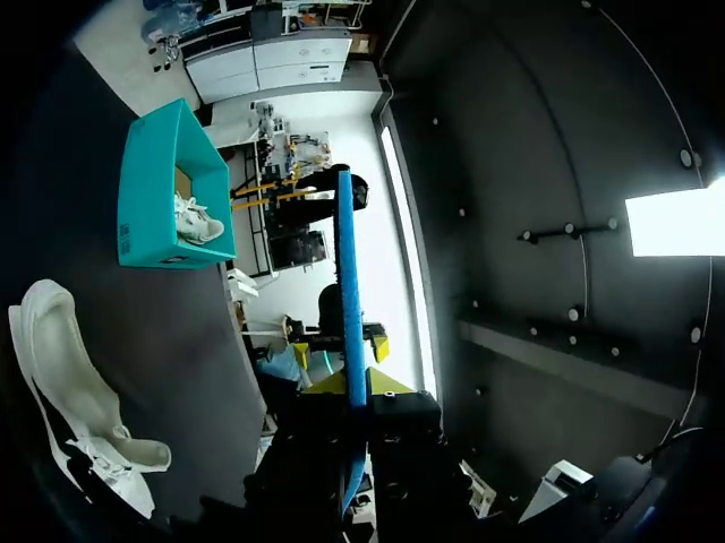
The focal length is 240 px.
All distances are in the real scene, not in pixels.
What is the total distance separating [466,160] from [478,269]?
4.952ft

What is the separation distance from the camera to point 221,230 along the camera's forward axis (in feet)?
1.810

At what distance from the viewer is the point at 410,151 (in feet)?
10.109

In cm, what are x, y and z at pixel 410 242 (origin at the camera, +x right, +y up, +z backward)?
(66.8, 45.8, -310.4)

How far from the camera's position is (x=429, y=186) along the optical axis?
315.1cm

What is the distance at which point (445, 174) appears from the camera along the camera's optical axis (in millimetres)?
3159

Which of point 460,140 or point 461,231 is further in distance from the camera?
point 461,231

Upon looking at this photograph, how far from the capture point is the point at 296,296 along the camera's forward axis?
3.082 metres

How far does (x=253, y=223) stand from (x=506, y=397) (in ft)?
14.003

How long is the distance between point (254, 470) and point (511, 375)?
3.186 m

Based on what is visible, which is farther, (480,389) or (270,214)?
(480,389)

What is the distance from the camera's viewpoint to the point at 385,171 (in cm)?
341.6

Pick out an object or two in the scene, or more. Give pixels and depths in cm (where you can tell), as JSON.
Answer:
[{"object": "insole", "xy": [348, 295]}, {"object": "white shoe", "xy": [196, 221], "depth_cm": 43.2}, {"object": "sneaker", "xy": [62, 375]}]

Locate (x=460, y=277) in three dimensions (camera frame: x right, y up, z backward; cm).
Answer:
(145.7, -0.7, -327.2)

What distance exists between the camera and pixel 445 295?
3263 mm

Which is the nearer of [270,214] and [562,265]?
[562,265]

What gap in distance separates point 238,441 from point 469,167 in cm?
339.7

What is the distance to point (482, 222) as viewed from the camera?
2.741 m
